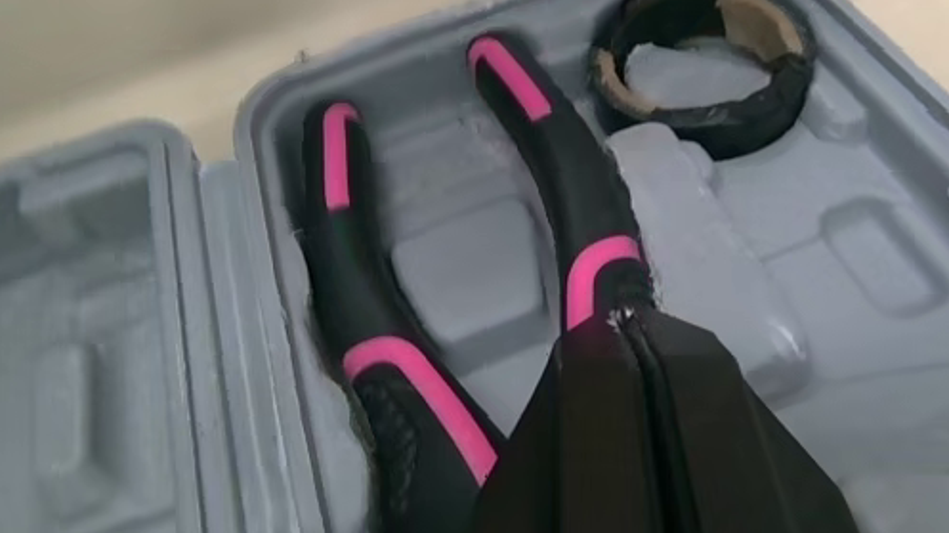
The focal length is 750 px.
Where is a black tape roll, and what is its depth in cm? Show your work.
Location: (705, 63)
Edges: (597, 39), (807, 90)
Span in the image = sqrt((807 - 597)**2 + (90 - 39)**2) = 216 px
True span ~ 4.2 cm
Depth = focal length * true span / span in the image = 750 * 4.2 / 216 = 14.6 cm
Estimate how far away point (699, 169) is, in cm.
13.2
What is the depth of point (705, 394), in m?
0.07
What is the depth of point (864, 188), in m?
0.13
